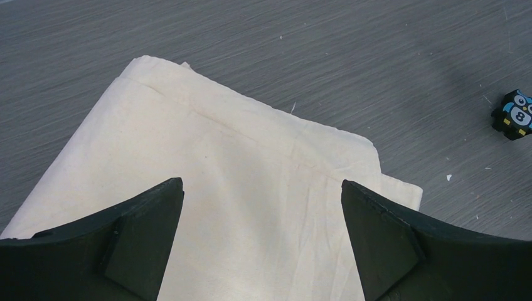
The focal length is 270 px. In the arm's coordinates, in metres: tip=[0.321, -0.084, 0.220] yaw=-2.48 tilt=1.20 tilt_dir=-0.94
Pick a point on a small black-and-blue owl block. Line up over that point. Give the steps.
Small black-and-blue owl block: at (512, 113)
Spot straight below the gripper: (254, 211)
Offset right in the image: about 0.381 m
Offset up in the image: about 0.149 m
Image right, in the arm's axes = (cos(yaw), sin(yaw)) = (cos(-2.48), sin(-2.48)) = (-0.789, -0.614)
Image up, in the arm's axes = (-sin(yaw), cos(yaw)) = (0.614, -0.789)
Move = offset right * image right + offset up * image up = 0.381 * (-0.789, -0.614) + 0.149 * (0.614, -0.789) = (-0.209, -0.351) m
Target = tip + move = (0.321, -0.084) + (-0.209, -0.351) = (0.112, -0.435) m
Distance to move = sqrt((-0.209)^2 + (-0.351)^2) = 0.409 m
Already lined up (within 0.02 m)? 0.409 >= 0.02, so no
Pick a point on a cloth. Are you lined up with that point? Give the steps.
Cloth: at (263, 163)
Spot straight below the gripper: (254, 211)
Offset right in the image: about 0.009 m
Offset up in the image: about 0.049 m
Image right, in the arm's axes = (cos(yaw), sin(yaw)) = (cos(-2.48), sin(-2.48)) = (-0.789, -0.614)
Image up, in the arm's axes = (-sin(yaw), cos(yaw)) = (0.614, -0.789)
Move = offset right * image right + offset up * image up = 0.009 * (-0.789, -0.614) + 0.049 * (0.614, -0.789) = (0.023, -0.044) m
Target = tip + move = (0.321, -0.084) + (0.023, -0.044) = (0.344, -0.128) m
Distance to move = sqrt(0.023^2 + (-0.044)^2) = 0.050 m
Lined up (within 0.02 m)? 0.050 >= 0.02, so no
